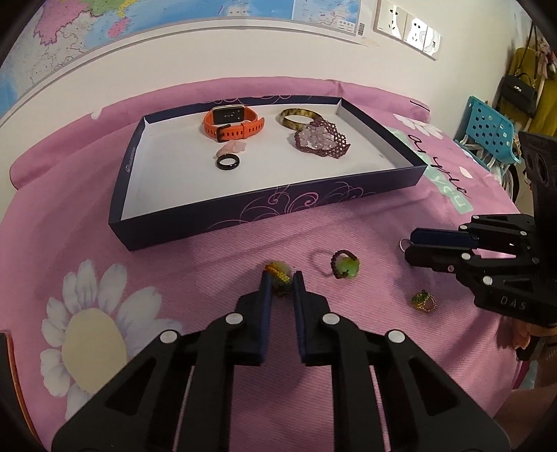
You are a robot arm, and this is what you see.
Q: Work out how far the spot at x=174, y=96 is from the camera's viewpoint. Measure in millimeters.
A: Maybe 255 millimeters.
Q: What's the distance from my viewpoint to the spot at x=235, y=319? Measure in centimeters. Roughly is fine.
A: 8 centimeters or so.
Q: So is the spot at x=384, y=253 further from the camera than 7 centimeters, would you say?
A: Yes
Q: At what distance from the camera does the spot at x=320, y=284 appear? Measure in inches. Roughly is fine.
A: The depth is 5 inches.
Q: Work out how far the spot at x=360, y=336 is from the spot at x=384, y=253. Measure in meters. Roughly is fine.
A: About 0.10 meters, straight-line.
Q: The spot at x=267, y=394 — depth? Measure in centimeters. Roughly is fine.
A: I'd say 8 centimeters.
